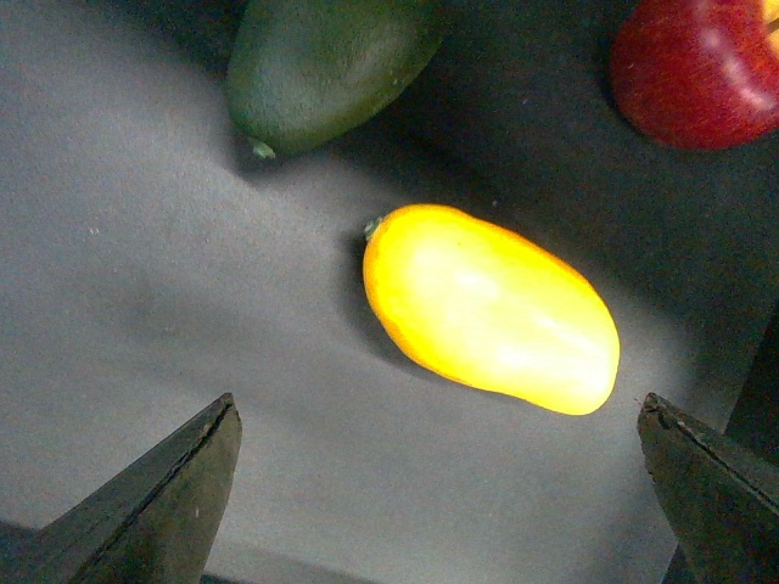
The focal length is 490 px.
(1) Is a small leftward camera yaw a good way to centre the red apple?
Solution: no
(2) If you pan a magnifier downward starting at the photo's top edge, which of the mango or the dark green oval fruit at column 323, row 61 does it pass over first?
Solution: the dark green oval fruit
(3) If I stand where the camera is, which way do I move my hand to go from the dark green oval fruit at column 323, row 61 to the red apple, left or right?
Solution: right
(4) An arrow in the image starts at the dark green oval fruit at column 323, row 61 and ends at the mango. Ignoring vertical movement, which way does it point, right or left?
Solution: right
